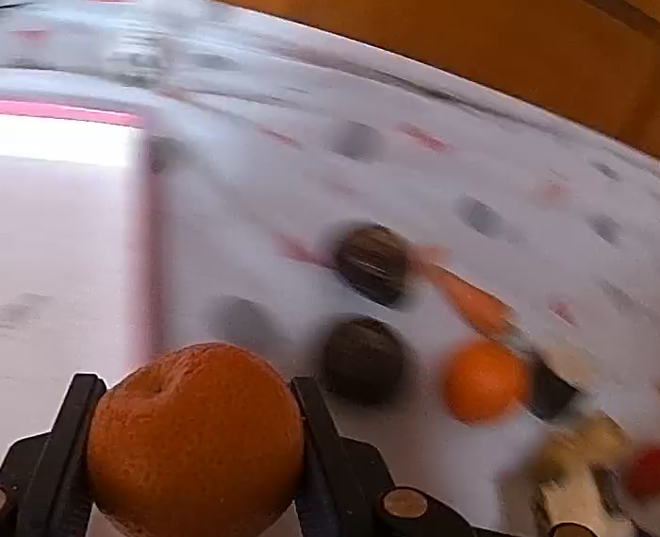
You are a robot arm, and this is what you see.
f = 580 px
I need the actual distance from the spot at (149, 377) to the spot at (303, 217), not the on-screen one. [cm] Answer in JSON.
Answer: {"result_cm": 22.1}
The spot at (542, 527) — depth? [cm] Answer in JSON.
Answer: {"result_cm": 22.5}
Please compute the straight-line distance between the spot at (405, 79) and the spot at (517, 116). [cm] Answer in JSON.
Answer: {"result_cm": 12.1}
Checking: how far is the spot at (405, 79) from my camera right now? [cm] Answer in JSON.
Answer: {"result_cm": 50.0}
Camera distance of the spot at (376, 363)? [cm] Answer in JSON.
Answer: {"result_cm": 22.8}
